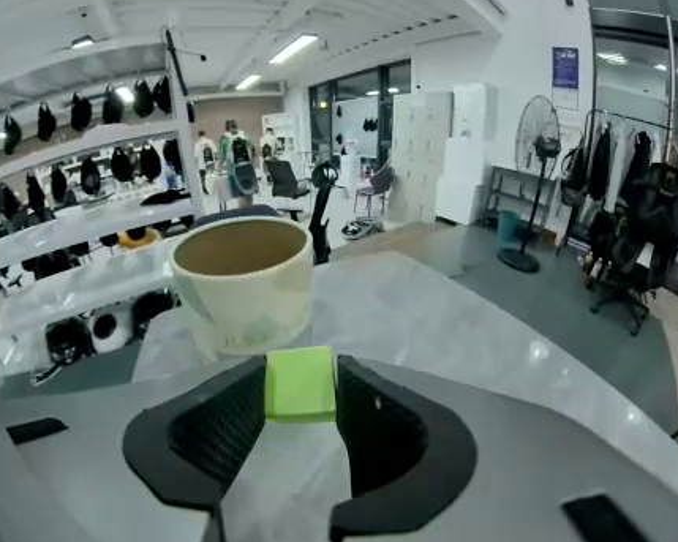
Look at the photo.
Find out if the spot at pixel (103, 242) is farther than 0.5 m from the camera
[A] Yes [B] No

A

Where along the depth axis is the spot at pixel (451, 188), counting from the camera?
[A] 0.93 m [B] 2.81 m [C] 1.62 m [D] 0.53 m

B

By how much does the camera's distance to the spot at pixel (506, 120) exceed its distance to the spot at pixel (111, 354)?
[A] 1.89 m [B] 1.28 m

B

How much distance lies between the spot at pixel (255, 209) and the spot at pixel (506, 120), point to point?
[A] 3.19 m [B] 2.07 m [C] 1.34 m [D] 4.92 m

A

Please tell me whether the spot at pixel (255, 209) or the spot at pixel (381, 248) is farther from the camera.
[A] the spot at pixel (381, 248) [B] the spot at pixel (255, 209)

A

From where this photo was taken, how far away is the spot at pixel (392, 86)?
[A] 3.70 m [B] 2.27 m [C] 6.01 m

A

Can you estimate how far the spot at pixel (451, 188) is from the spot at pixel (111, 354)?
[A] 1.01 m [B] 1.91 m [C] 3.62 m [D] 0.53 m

C

